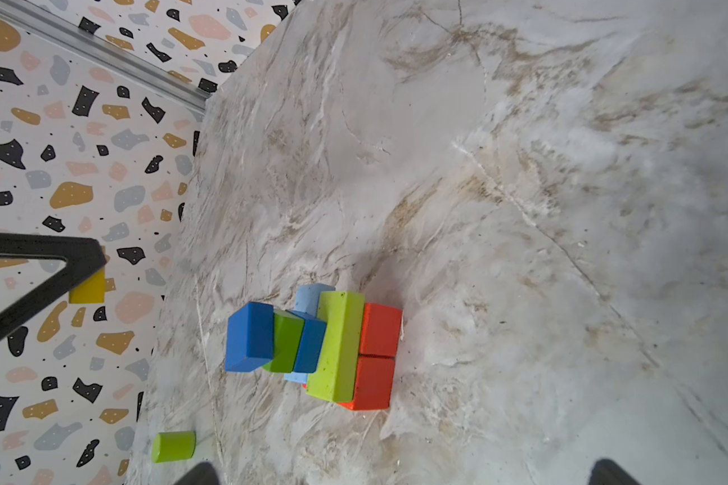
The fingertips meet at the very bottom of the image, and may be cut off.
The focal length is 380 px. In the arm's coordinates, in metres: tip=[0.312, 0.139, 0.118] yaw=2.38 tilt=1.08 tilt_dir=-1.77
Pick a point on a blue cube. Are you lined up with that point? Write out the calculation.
Blue cube: pixel (250, 334)
Where the gripper would land, going straight down: (570, 455)
Error right in the image ≈ -0.125 m
Error up in the image ≈ 0.055 m
Image right, in the arm's axes = (cos(yaw), sin(yaw)) = (cos(2.38), sin(2.38)) = (-0.724, 0.690)
Image up, in the arm's axes = (-sin(yaw), cos(yaw)) = (-0.690, -0.724)
Move = error right × image right + error up × image up = -0.125 × (-0.724, 0.690) + 0.055 × (-0.690, -0.724) = (0.053, -0.126) m
New position = tip + move = (0.312, 0.139) + (0.053, -0.126) = (0.365, 0.013) m
Length of the move = √(0.053² + (-0.126)²) = 0.137 m
Lined up (within 0.02 m)? 0.137 ≥ 0.02, so no
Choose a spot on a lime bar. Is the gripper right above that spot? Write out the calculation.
Lime bar: pixel (332, 381)
Where the gripper would land, going straight down: (570, 455)
Error right in the image ≈ -0.112 m
Error up in the image ≈ 0.034 m
Image right, in the arm's axes = (cos(yaw), sin(yaw)) = (cos(2.38), sin(2.38)) = (-0.724, 0.690)
Image up, in the arm's axes = (-sin(yaw), cos(yaw)) = (-0.690, -0.724)
Move = error right × image right + error up × image up = -0.112 × (-0.724, 0.690) + 0.034 × (-0.690, -0.724) = (0.058, -0.102) m
New position = tip + move = (0.312, 0.139) + (0.058, -0.102) = (0.370, 0.037) m
Length of the move = √(0.058² + (-0.102)²) = 0.117 m
Lined up (within 0.02 m)? 0.117 ≥ 0.02, so no
